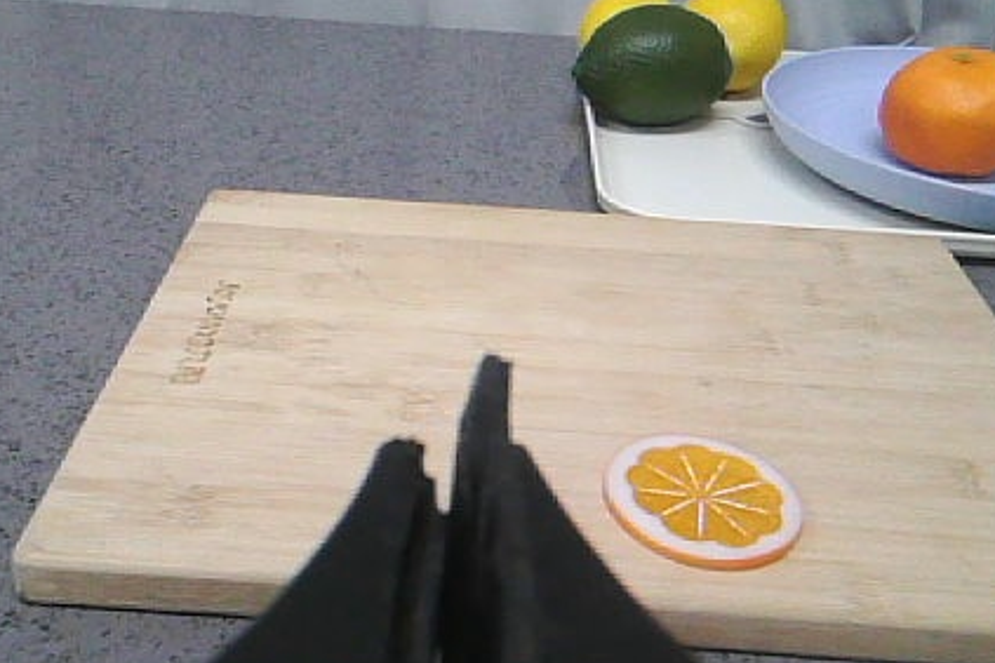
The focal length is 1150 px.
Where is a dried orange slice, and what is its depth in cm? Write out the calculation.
Location: (690, 497)
Endpoints: (608, 471), (798, 534)
Apparent size = sqrt((798 - 608)**2 + (534 - 471)**2) = 200 px
Actual size ~ 5.7 cm
Depth = focal length * actual size / apparent size = 1150 * 5.7 / 200 = 32.8 cm
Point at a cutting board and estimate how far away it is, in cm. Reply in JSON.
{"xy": [314, 327], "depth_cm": 42.5}
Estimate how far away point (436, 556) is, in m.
0.114
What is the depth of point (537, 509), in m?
0.101
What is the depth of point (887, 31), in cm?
80.6
